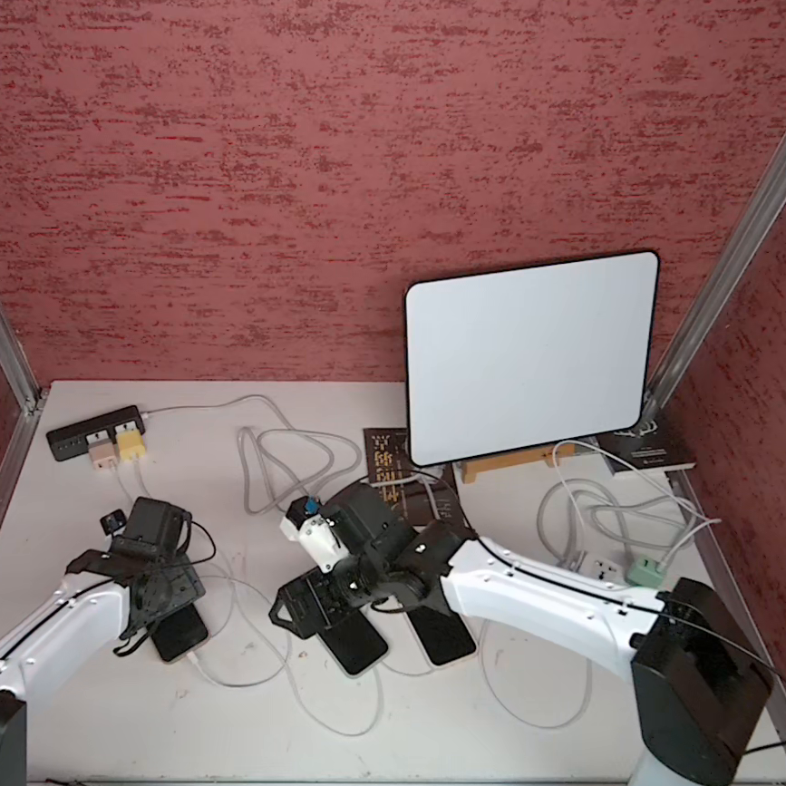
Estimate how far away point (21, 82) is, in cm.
84.8
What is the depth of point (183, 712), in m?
0.874
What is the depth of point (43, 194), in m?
0.970
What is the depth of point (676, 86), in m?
0.848
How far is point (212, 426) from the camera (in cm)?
116.7
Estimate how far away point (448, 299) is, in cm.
94.4
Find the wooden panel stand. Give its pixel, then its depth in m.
(548, 455), 1.077 m
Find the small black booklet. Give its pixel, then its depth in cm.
(655, 445), 115.1 cm
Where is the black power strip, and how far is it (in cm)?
(70, 441), 111.8 cm
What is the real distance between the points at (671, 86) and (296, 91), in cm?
48.4
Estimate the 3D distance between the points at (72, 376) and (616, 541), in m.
1.005
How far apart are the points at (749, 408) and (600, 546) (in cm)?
31.5
